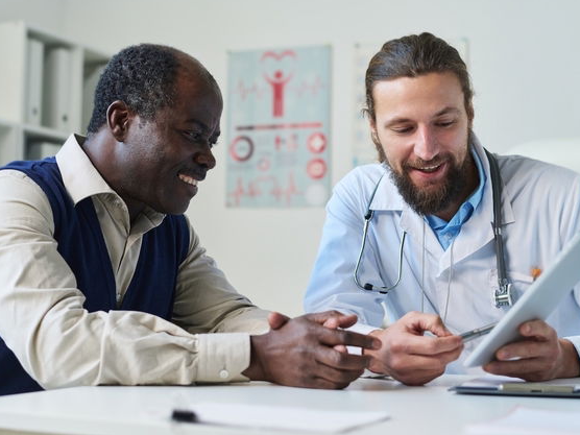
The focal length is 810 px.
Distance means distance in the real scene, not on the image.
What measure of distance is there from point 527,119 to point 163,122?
198 cm

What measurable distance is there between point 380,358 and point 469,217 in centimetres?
54

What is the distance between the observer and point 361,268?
1781 millimetres

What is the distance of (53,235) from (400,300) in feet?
2.59

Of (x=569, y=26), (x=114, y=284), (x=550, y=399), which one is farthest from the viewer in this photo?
(x=569, y=26)

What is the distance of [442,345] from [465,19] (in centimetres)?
228

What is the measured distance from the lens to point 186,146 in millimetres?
1565

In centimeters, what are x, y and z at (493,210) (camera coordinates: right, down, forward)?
(43, -2, 170)

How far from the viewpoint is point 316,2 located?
3440 millimetres

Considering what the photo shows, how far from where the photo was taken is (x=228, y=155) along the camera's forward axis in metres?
3.55

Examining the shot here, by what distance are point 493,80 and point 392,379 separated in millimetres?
2111

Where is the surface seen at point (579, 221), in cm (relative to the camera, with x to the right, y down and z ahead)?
(60, 1, 167)

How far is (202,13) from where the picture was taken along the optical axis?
3.62 m

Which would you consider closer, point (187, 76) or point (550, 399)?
point (550, 399)

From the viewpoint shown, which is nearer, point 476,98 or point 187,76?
point 187,76

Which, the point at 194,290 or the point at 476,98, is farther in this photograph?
the point at 476,98

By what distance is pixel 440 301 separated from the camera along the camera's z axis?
5.72ft

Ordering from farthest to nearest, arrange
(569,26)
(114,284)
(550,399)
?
(569,26)
(114,284)
(550,399)

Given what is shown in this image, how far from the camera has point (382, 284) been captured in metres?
1.81

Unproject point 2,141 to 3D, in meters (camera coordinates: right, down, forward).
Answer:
(-1.06, -0.28, 2.99)

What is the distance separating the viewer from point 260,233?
349 cm

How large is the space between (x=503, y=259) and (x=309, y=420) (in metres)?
0.97

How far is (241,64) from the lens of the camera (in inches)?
140
